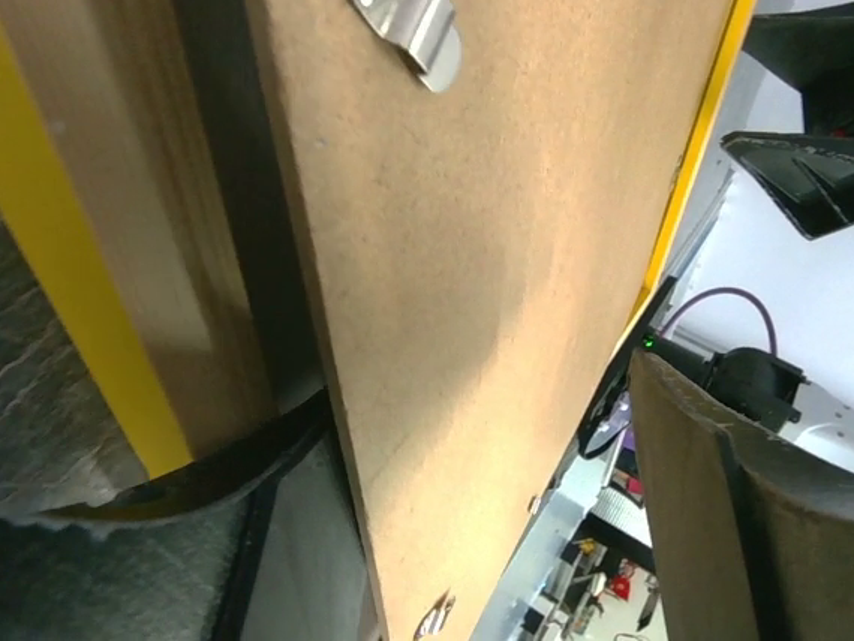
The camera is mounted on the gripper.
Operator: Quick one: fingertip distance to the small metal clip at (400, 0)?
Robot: ~9.1 cm
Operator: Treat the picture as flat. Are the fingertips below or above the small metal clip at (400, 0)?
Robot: below
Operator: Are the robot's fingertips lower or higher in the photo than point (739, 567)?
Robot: higher
